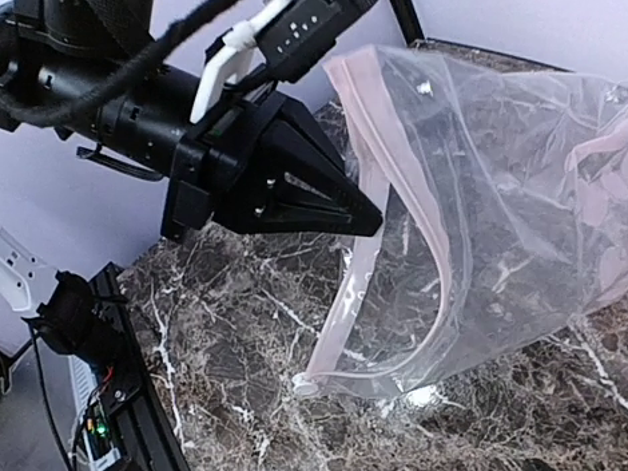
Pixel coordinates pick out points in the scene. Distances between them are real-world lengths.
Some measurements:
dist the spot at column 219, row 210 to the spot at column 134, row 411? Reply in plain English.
About 38.4 centimeters apart.

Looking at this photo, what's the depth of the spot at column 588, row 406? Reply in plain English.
Approximately 29.8 centimeters.

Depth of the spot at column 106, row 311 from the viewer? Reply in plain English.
Around 65.9 centimeters.

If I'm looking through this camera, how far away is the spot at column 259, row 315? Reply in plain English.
51.7 centimeters or so.

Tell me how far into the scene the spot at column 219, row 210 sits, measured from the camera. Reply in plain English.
It's 23.6 centimeters away.

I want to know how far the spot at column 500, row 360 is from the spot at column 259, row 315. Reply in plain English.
About 27.3 centimeters.

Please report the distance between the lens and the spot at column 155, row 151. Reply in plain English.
The spot at column 155, row 151 sits about 22.0 centimeters away.

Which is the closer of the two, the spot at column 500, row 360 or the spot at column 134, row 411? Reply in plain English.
The spot at column 500, row 360, it seems.

